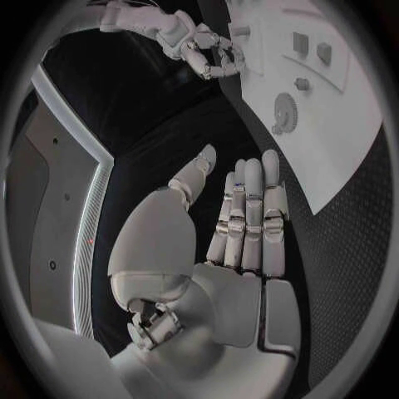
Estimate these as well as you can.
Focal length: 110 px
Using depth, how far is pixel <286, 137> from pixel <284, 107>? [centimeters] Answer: roughly 6.0 centimeters
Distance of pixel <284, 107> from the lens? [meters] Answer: roughly 0.140 meters
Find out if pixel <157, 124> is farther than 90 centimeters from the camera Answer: yep
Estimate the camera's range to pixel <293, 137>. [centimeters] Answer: roughly 15.7 centimeters
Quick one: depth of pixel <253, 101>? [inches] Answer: roughly 11.2 inches
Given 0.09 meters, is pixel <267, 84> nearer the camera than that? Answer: nope
